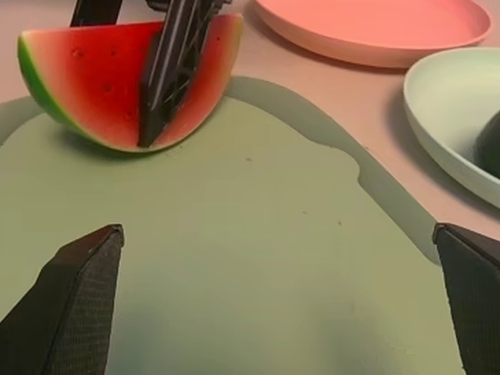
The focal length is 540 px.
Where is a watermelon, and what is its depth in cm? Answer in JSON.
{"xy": [81, 73], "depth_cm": 23.9}
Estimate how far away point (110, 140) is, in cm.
25.4
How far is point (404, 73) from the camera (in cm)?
37.9
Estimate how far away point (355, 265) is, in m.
0.23
